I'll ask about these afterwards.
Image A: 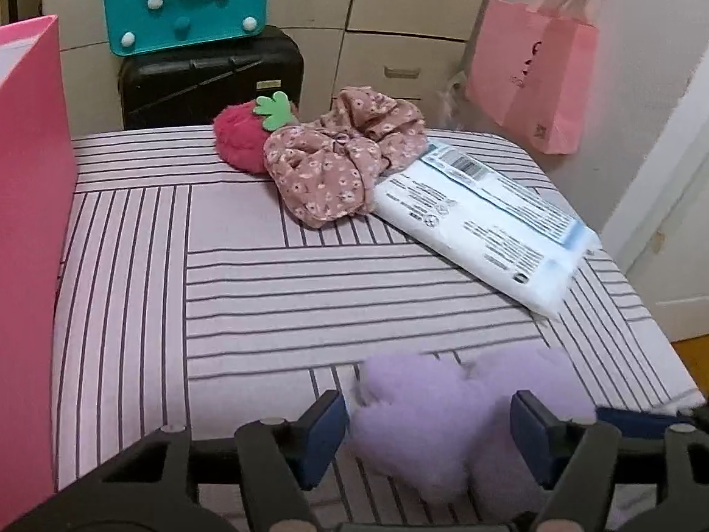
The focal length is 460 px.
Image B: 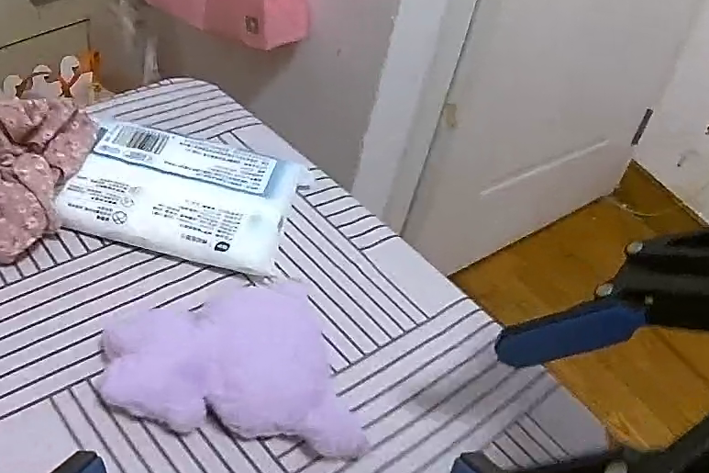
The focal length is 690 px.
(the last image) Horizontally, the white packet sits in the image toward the left.
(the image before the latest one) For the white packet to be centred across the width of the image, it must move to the left.
